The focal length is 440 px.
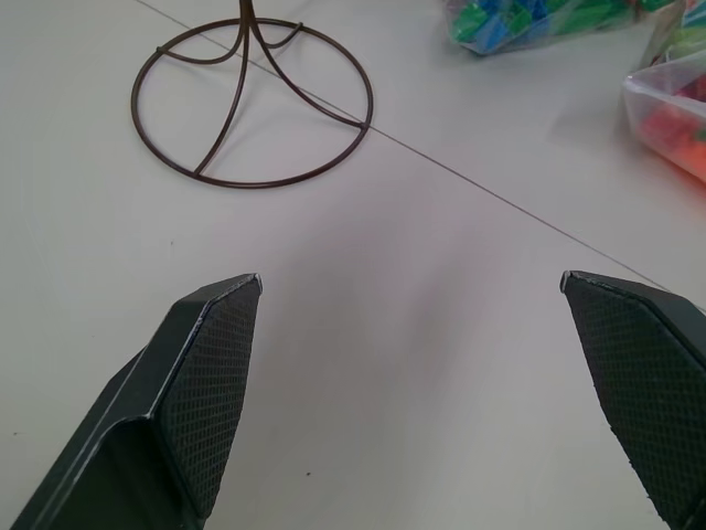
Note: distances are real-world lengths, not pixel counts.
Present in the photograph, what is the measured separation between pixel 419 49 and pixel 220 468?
0.355 meters

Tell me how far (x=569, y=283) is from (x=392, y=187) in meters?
0.185

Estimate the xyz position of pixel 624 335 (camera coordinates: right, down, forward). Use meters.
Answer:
(0.050, 0.013, 0.078)

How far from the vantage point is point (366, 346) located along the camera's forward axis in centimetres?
21.5

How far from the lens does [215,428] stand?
0.074m

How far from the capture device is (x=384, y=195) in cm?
27.1

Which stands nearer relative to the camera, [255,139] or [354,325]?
[354,325]

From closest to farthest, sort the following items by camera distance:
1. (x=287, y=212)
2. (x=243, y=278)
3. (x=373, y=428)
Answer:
(x=243, y=278) → (x=373, y=428) → (x=287, y=212)

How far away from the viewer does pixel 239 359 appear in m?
0.088

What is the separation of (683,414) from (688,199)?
320 millimetres

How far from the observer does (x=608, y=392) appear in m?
0.084

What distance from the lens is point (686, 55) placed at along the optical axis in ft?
1.040

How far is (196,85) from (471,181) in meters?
0.198

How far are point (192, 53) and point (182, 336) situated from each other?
30.9cm

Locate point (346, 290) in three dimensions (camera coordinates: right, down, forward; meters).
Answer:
(0.000, 0.014, 0.231)

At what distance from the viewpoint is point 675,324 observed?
0.067 m

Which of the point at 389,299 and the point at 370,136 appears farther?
the point at 370,136

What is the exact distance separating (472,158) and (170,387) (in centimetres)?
27.8

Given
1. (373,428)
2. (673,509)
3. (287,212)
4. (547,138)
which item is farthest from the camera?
(547,138)

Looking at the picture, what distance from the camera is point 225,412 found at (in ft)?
0.258

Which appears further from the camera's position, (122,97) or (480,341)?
(122,97)

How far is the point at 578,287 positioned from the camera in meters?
0.096

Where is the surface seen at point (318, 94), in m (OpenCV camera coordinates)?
(-0.020, -0.120, 0.308)
